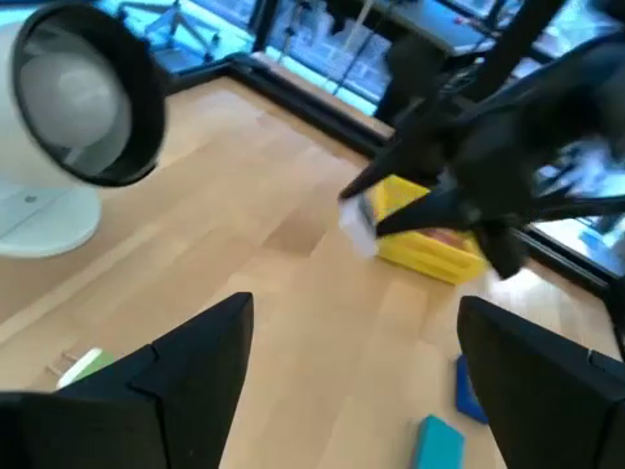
### Where does the white lamp-like fixture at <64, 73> sit laterally compared with the fingertips?
Left: 6.4 in

### Determine the axial distance between the fingertips and the white lamp-like fixture.
Around 7.0 in

### From the wrist camera's point of view, how high or low is the white lamp-like fixture relative to the gripper's aim?
Up: 2.5 in

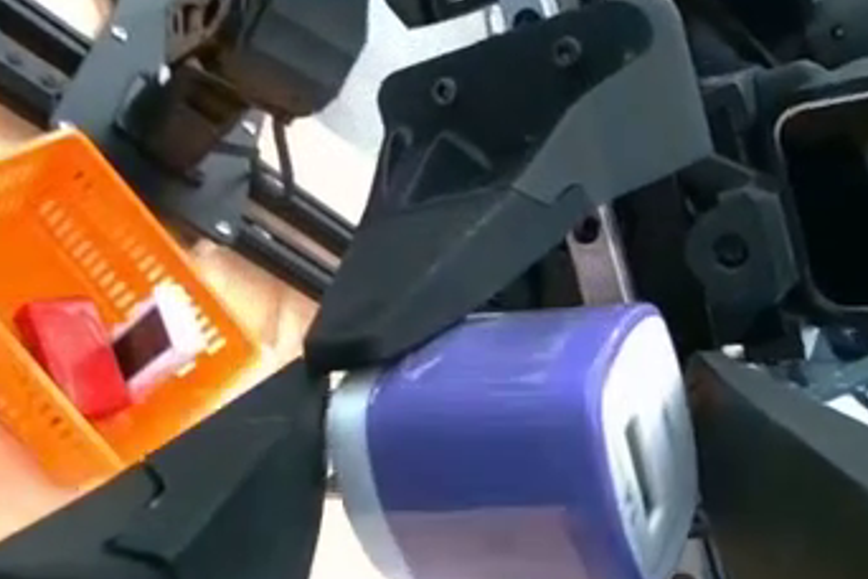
### Where does the red block sit laterally compared with the fingertips?
Left: 7.5 in

### Determine the axial distance between the fingertips and the red block.
Around 10.1 in

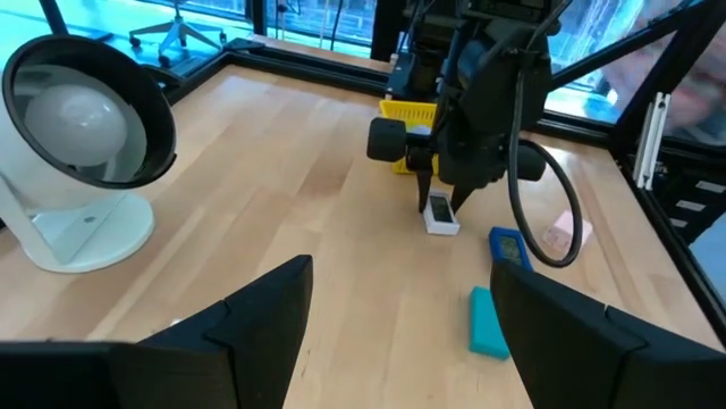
### Where does the white lamp-like fixture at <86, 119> sit laterally compared with the fingertips?
Left: 8.2 in

### Determine the axial distance between the fingertips and the white lamp-like fixture.
Around 6.5 in

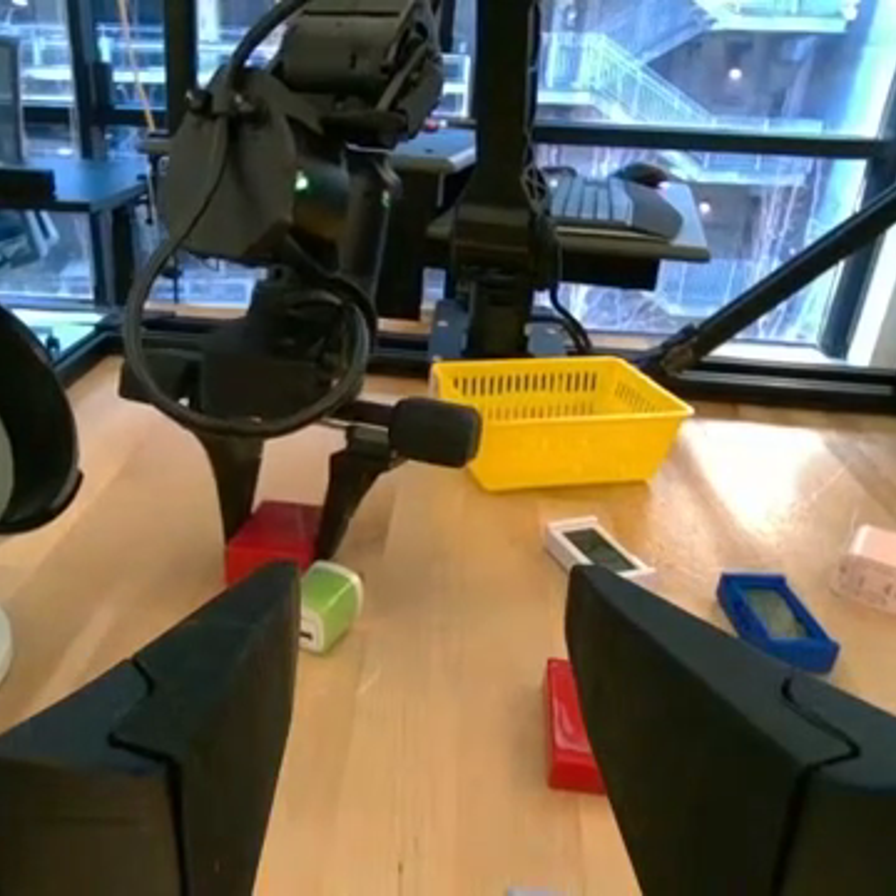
### Where does the red block at <275, 538> sit laterally compared with the fingertips?
Left: 2.1 in

### Determine the axial distance between the fingertips and the red block at <275, 538>.
Around 11.3 in

